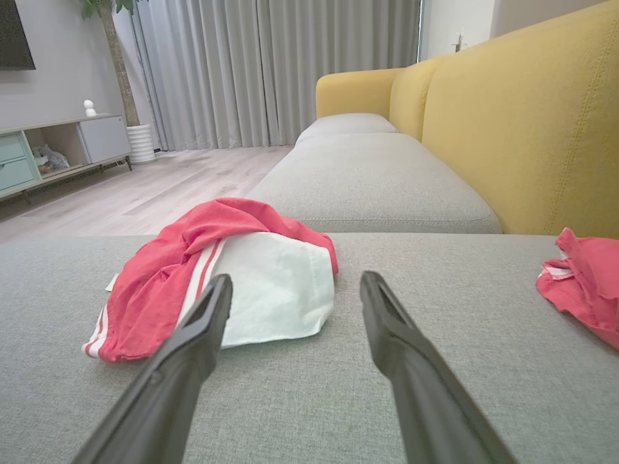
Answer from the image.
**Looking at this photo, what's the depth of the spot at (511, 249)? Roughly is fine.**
It's 0.4 metres away.

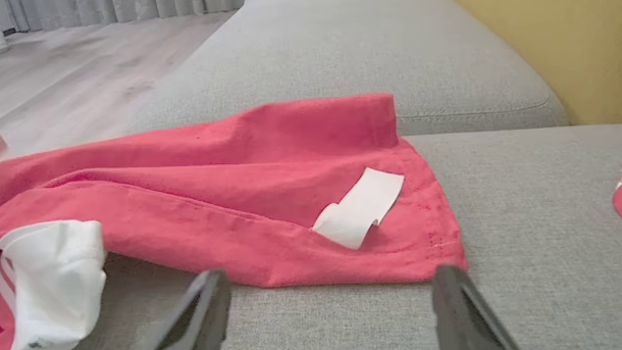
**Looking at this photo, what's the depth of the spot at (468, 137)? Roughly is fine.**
It's 0.4 metres away.

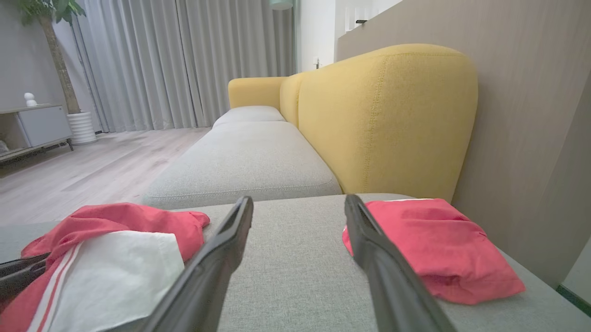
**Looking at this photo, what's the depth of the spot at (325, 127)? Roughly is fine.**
It's 0.9 metres away.

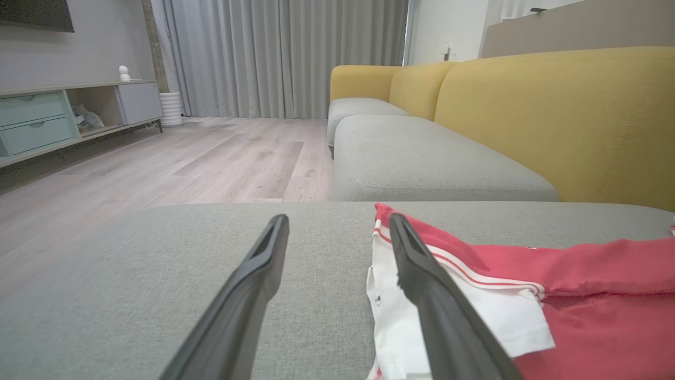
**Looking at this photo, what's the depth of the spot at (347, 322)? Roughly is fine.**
It's 0.2 metres away.

